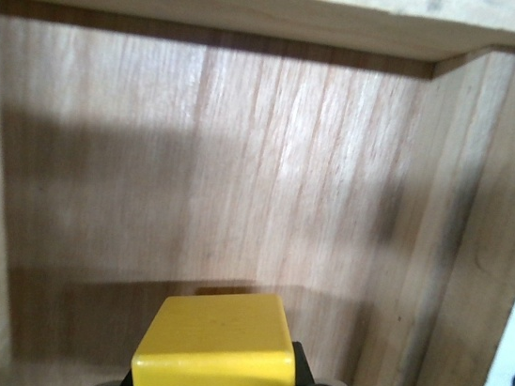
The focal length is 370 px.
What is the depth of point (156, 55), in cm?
14.5
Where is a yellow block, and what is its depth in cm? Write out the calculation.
Pixel: (214, 361)
Opposite edges: (132, 372), (294, 372)
Size in pixels = 294 − 132 = 162 px
Actual size ≈ 4.8 cm
Depth = focal length × actual size / size in pixels = 370 × 4.8 / 162 = 11.0 cm
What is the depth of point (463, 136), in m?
0.131
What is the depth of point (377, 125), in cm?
15.7
